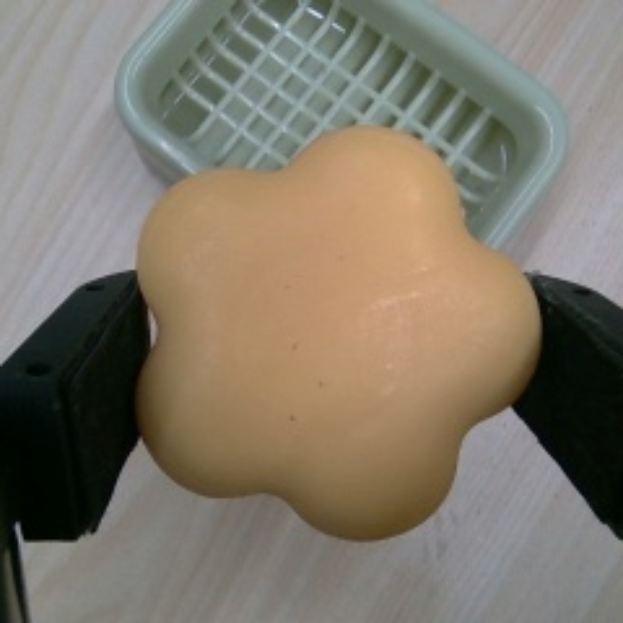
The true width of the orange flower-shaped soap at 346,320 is 5.8cm.
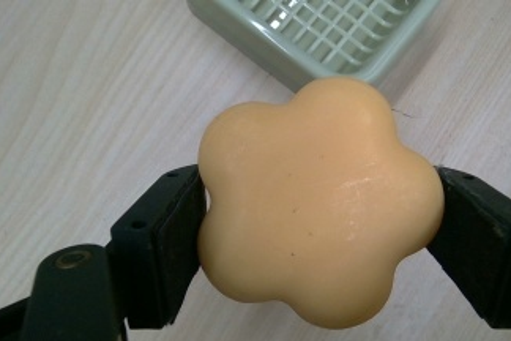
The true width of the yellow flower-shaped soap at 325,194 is 5.8cm.
